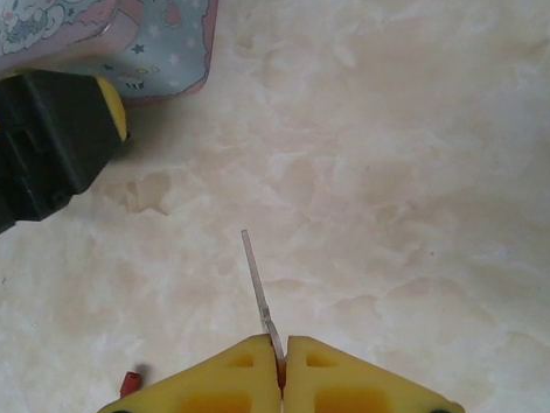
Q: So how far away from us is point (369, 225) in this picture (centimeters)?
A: About 20.8 cm from the camera.
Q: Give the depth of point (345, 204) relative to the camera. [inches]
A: That's 8.5 in.
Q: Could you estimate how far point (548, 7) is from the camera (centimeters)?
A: I'd say 18.7 cm.
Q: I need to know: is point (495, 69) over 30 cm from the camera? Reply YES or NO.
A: NO
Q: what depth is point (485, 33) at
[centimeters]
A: That's 19.8 cm.
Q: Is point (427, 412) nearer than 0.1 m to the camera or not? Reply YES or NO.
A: YES
